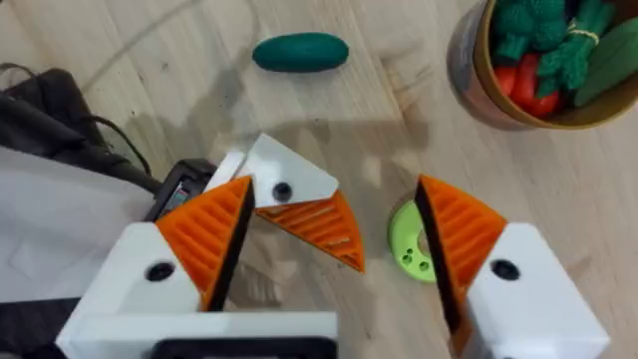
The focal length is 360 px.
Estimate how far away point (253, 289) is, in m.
0.386
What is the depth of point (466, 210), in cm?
14.0
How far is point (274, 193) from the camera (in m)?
0.200
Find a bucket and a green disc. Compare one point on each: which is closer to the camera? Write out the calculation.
Bucket: pixel (518, 69), depth: about 31.0 cm
Green disc: pixel (411, 239), depth: about 36.4 cm
Depths: 31.0 < 36.4
Answer: bucket
